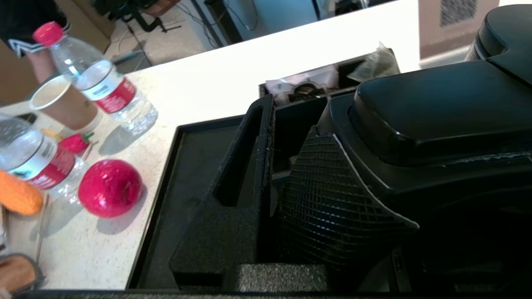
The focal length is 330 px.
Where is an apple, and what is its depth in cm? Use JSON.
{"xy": [110, 187], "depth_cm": 42.6}
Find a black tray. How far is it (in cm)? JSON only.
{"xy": [191, 179], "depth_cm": 46.8}
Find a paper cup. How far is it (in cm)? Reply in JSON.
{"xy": [63, 102], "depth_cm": 56.4}
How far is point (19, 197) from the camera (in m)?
0.51
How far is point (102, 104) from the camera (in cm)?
51.0
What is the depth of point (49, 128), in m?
0.67
